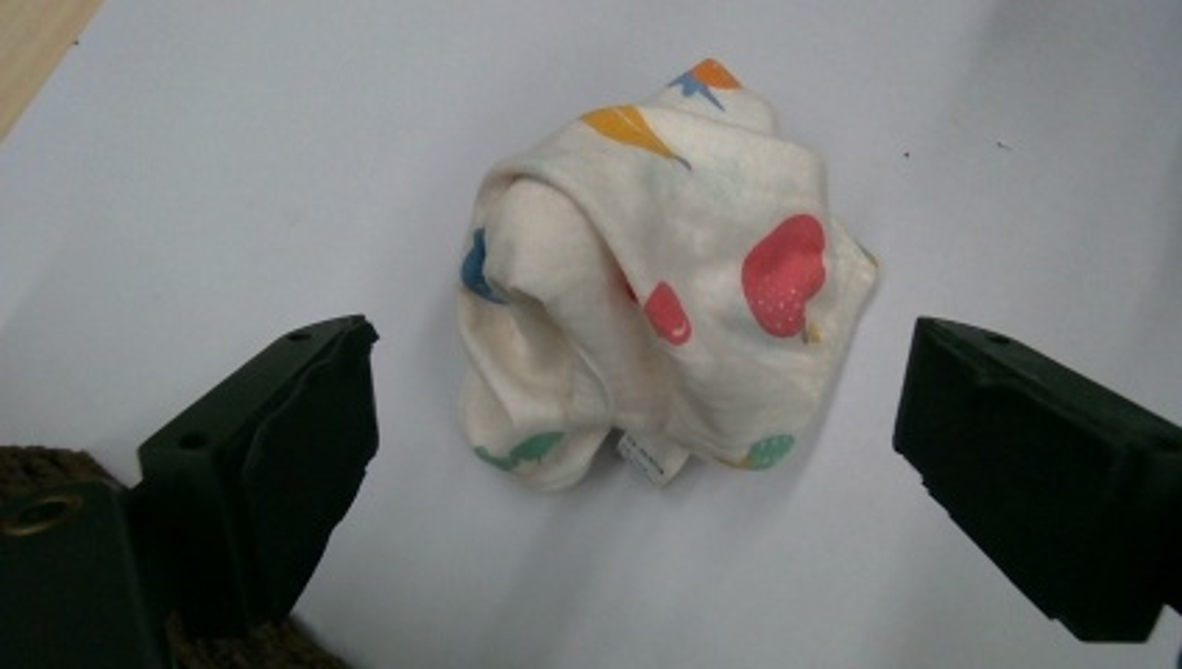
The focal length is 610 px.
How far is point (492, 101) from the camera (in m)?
0.244
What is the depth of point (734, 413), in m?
0.157
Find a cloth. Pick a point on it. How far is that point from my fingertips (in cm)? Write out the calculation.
Where the fingertips would meet: at (645, 345), depth ≈ 11.2 cm
Cloth: at (670, 280), depth ≈ 14.7 cm
Ahead = object depth - fingertip depth = 14.7 - 11.2 = 3.5 cm
Right of the fingertips ≈ 0.9 cm
Down from the fingertips ≈ -1.5 cm
Distance = √(ahead² + right² + down²) = √(3.5² + 0.9² + (-1.5)²) = 3.9 cm
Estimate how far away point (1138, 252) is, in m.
0.210
